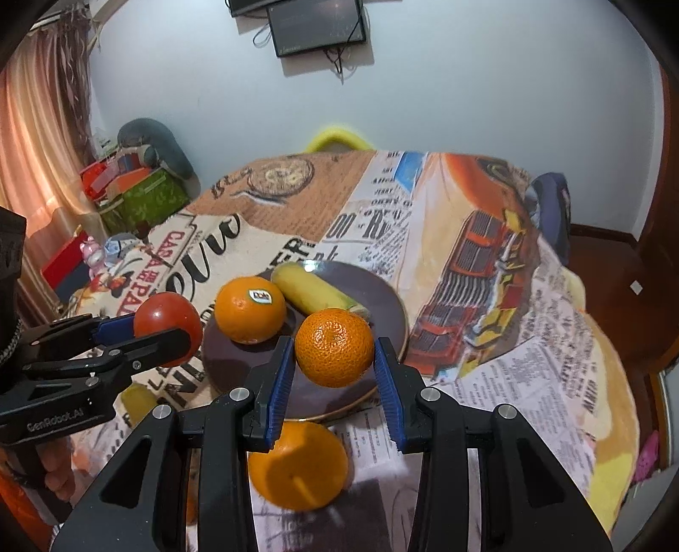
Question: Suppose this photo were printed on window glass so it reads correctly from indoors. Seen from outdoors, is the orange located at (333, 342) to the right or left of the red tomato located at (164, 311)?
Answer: Left

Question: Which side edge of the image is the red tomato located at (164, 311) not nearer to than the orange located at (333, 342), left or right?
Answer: Right

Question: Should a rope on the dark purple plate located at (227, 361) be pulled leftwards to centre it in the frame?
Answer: No

